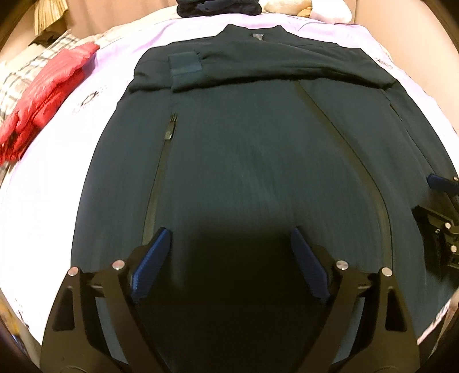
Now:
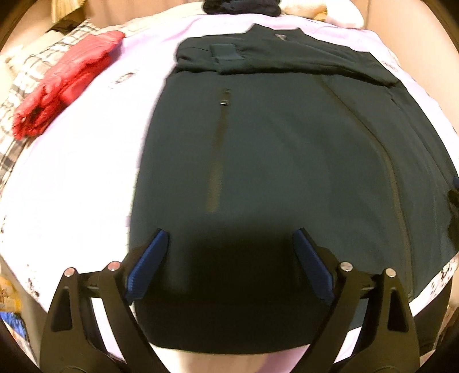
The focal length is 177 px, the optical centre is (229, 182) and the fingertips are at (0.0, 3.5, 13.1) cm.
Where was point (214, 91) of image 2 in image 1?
[163, 115]
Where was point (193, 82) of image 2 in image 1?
[144, 104]
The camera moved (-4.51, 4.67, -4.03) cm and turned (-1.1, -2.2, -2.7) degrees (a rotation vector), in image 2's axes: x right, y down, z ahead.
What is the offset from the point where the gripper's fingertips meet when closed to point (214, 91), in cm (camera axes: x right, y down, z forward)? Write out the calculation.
In image 1: (163, 115)
Lens distortion: too large to triangulate
Estimated depth ≈ 21.2 cm
Right of the camera ≈ -2.0 cm
Down from the camera ≈ -12.1 cm
Offset = (right, down, depth) − fingertips = (-2.0, -12.1, 21.2) − (0.0, 3.5, 13.1) = (-2.0, -15.6, 8.1) cm
Between the fingers? no
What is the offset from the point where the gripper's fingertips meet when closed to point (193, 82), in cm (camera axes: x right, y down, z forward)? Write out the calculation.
In image 1: (144, 104)
Lens distortion: too large to triangulate
Estimated depth ≈ 23.2 cm
Right of the camera ≈ -5.4 cm
Down from the camera ≈ -15.0 cm
Offset = (right, down, depth) − fingertips = (-5.4, -15.0, 23.2) − (0.0, 3.5, 13.1) = (-5.4, -18.5, 10.1) cm
Between the fingers? no
